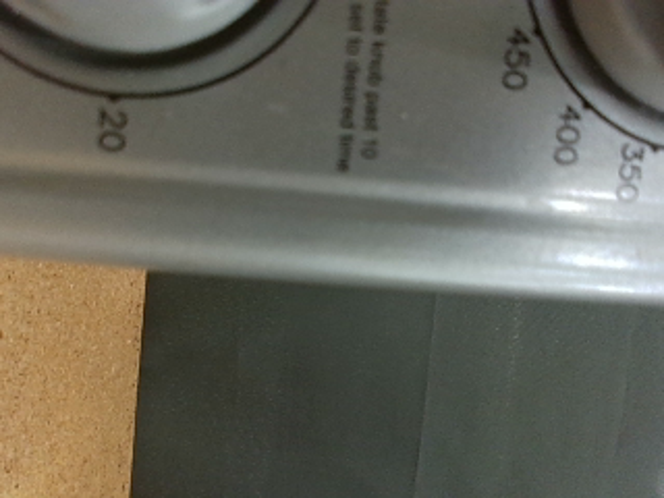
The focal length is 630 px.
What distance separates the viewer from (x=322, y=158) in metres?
0.065

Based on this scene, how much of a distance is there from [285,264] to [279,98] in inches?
0.67

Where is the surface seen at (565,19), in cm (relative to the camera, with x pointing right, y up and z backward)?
(2.3, 2.4, -6.7)

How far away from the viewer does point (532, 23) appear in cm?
6.6

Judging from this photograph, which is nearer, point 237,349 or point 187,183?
point 187,183

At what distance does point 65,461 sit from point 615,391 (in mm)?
326

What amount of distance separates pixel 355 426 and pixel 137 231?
377mm

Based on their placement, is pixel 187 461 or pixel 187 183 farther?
pixel 187 461

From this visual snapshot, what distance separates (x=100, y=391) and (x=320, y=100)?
1.132 ft

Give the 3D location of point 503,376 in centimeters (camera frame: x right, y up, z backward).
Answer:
(10.4, -8.4, -41.1)

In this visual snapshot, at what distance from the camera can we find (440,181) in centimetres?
6.7

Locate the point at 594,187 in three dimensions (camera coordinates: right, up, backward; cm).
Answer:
(2.7, 0.6, -6.9)

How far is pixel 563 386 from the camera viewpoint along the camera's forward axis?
1.341 feet

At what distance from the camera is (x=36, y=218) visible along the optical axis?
0.210 feet

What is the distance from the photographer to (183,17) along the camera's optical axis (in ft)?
0.198

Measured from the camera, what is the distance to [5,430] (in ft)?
0.879

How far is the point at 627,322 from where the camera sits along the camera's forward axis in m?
0.404

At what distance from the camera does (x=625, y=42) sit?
0.064 meters

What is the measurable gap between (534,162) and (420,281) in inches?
0.69

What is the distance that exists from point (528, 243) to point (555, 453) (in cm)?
38.7

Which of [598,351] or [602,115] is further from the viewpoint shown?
[598,351]
